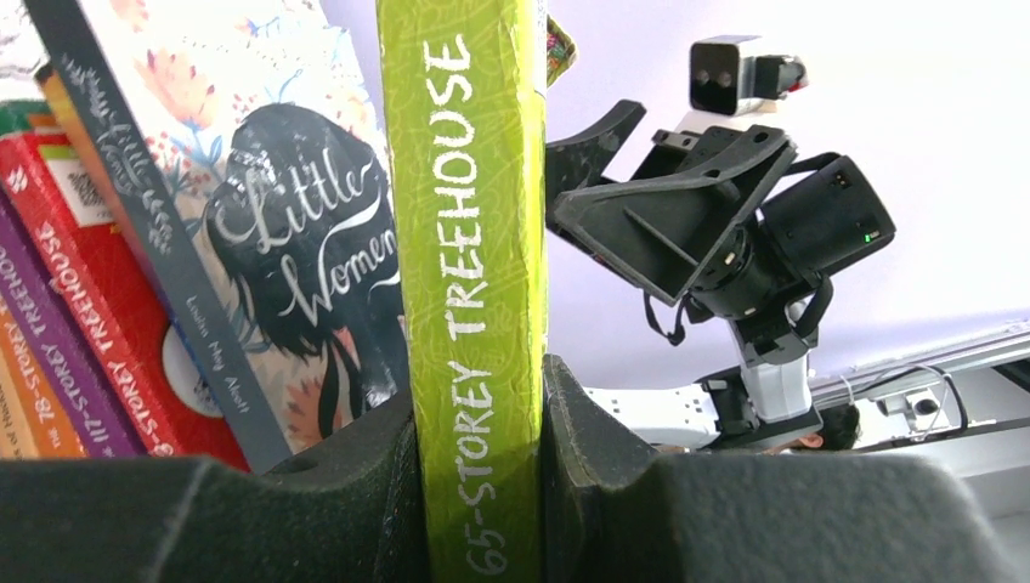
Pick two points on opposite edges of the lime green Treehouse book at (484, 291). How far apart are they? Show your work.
Real size ≈ 2.3 cm
Opposite edges: (403, 291), (544, 291)
Apparent size = 544 − 403 = 141 px
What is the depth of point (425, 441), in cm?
9.0
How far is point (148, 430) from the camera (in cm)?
18.9
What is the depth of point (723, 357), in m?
0.820
